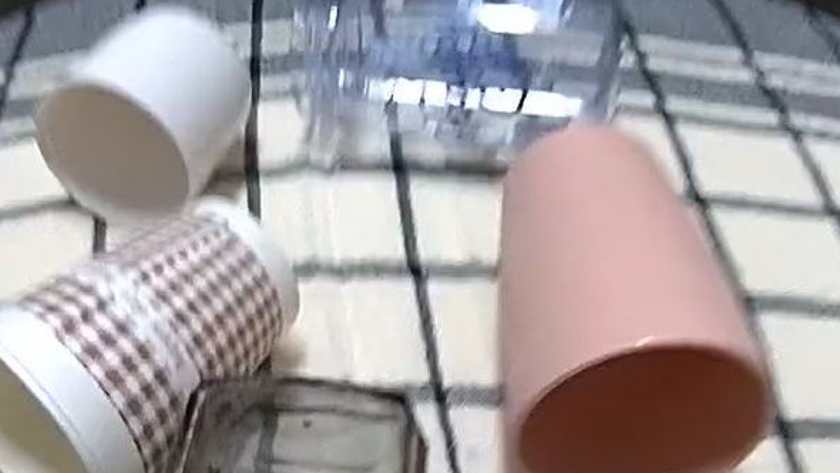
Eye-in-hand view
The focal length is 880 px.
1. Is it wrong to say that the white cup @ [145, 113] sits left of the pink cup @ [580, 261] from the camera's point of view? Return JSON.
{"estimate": "no"}
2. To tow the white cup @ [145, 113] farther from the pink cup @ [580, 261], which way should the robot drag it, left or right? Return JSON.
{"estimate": "left"}
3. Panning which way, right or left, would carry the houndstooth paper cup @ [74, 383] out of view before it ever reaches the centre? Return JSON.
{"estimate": "right"}
